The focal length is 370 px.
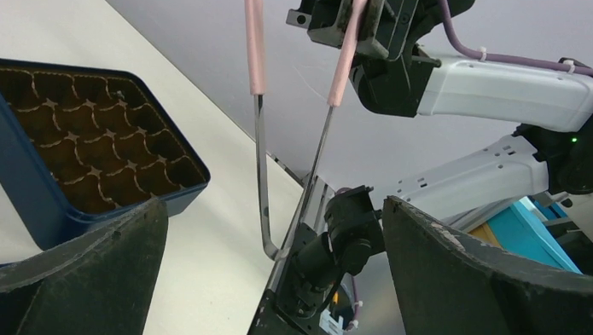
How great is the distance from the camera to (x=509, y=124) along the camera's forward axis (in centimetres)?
71.6

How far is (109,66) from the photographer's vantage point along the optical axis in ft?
1.766

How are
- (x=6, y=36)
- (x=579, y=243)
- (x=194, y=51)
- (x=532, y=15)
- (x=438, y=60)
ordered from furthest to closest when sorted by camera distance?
1. (x=579, y=243)
2. (x=194, y=51)
3. (x=532, y=15)
4. (x=6, y=36)
5. (x=438, y=60)

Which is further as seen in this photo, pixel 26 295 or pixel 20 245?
pixel 20 245

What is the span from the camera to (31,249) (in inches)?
11.58

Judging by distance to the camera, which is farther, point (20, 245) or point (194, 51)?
point (194, 51)

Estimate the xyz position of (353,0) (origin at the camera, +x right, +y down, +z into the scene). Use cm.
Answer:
(2.6, -7.6, 16.7)

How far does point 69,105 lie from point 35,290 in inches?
14.41

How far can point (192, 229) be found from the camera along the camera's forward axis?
44.2 centimetres

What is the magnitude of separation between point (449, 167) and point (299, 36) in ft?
1.324

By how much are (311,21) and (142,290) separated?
18.6cm

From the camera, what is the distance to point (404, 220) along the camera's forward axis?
0.126 m

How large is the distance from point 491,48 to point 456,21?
8.0 centimetres

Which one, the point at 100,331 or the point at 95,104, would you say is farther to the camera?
the point at 95,104

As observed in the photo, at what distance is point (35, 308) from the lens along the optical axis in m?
0.066

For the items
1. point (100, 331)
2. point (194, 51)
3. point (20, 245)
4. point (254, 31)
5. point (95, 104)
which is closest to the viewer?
point (100, 331)

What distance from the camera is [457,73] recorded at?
0.352 metres

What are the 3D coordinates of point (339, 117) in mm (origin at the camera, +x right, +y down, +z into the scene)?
(87, -104, 765)

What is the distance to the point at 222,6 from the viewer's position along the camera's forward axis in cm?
71.5

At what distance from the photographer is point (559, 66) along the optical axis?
38.5 cm

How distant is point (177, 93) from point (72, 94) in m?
0.256

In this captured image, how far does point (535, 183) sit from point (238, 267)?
0.359 meters

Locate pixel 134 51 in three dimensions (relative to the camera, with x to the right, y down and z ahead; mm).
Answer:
(-280, -200, 617)
